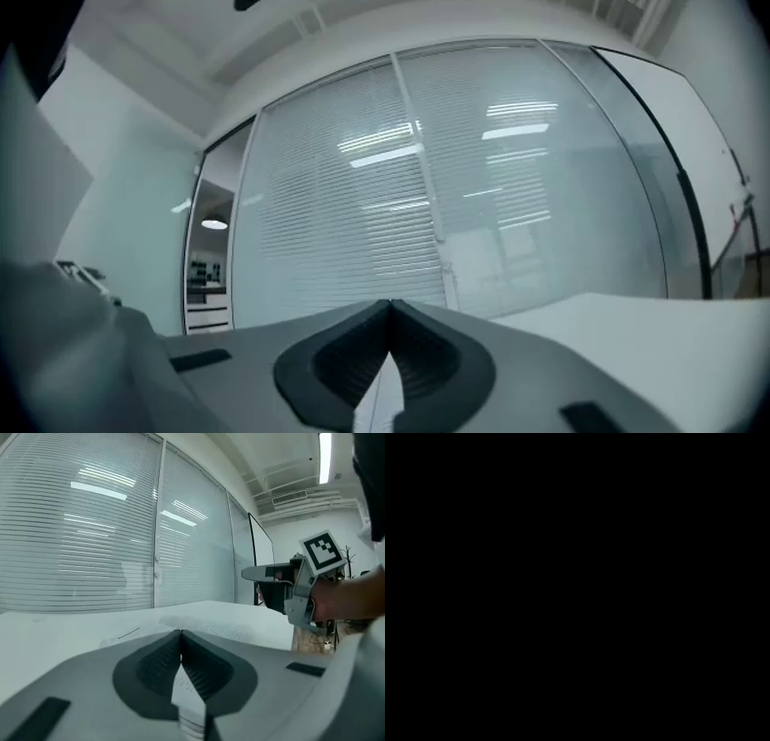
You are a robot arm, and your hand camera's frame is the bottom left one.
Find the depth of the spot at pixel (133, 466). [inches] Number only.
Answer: 18.8
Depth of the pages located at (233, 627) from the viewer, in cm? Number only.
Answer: 39.5
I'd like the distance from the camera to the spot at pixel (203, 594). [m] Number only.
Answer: 0.998
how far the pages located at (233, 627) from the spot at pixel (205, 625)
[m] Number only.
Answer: 0.097
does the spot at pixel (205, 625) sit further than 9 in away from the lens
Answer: Yep
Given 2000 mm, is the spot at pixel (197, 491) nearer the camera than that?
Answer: Yep
